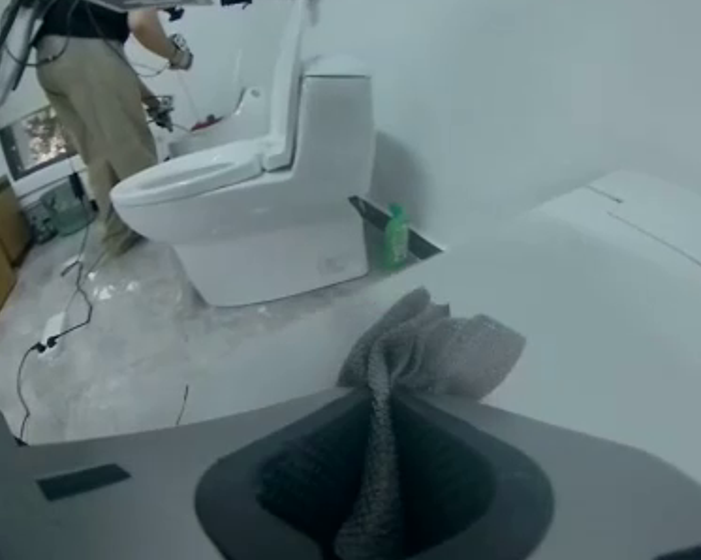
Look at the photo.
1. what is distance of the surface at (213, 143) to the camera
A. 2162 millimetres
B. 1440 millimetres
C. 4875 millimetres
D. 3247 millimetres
B
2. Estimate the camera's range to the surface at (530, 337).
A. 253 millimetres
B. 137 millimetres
B
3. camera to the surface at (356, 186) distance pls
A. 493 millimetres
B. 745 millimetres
B
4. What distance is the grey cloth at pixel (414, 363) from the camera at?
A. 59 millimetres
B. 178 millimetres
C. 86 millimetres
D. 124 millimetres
D
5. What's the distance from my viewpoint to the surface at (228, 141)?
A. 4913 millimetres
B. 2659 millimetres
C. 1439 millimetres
C
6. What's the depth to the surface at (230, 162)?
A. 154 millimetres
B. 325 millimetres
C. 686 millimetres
C
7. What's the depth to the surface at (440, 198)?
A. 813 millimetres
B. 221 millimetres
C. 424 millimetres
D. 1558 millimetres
A
